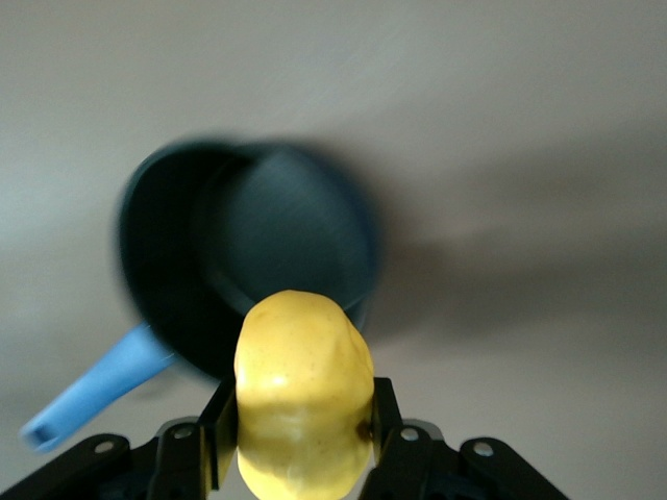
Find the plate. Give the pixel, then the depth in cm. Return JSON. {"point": null, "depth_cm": null}
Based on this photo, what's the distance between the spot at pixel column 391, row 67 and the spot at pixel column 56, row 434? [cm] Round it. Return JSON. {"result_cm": 42}
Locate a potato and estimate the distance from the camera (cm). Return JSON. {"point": [302, 391], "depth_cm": 12}
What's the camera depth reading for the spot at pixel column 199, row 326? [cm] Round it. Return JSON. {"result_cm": 29}
